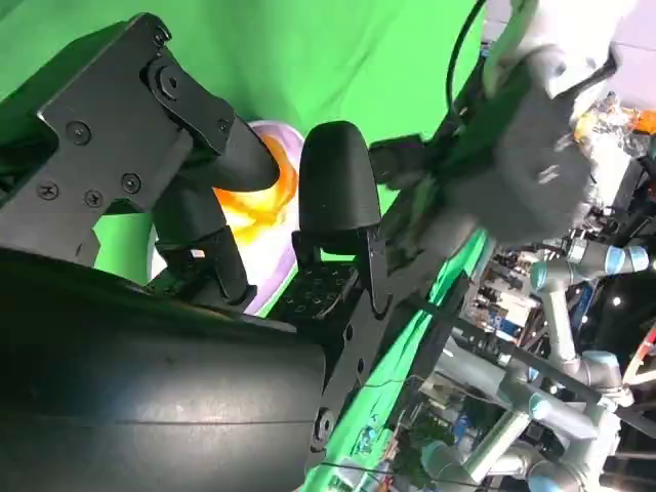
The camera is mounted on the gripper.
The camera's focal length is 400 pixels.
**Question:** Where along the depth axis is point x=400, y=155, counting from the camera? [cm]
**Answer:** About 22.7 cm

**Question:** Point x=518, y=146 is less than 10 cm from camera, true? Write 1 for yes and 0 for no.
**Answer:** 0

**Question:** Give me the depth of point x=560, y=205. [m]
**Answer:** About 0.184 m

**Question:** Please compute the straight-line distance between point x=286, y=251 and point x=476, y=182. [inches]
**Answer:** About 9.6 in

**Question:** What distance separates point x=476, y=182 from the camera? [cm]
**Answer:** About 18.0 cm

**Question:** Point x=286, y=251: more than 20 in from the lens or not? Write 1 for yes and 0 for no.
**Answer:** 0

